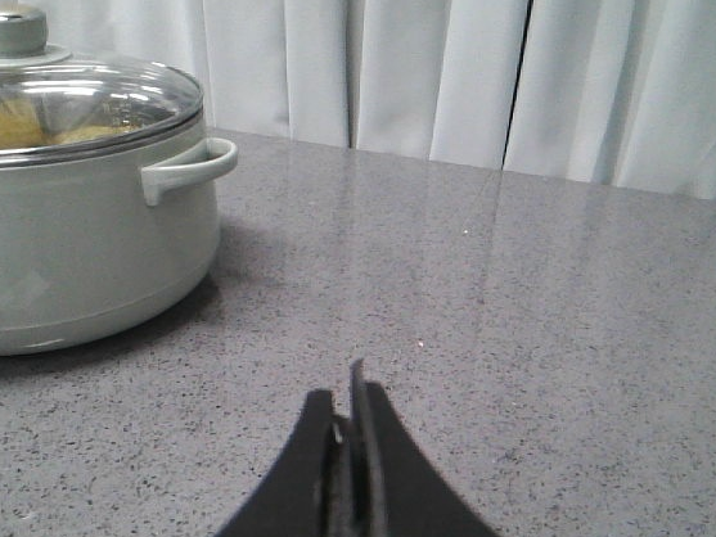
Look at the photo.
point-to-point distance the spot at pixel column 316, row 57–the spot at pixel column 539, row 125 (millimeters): 284
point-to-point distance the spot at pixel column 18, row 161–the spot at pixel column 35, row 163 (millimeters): 8
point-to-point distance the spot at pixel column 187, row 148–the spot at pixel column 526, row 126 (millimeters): 473
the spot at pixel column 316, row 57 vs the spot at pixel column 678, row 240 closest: spot at pixel column 678, row 240
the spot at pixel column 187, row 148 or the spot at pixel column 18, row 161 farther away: spot at pixel column 187, row 148
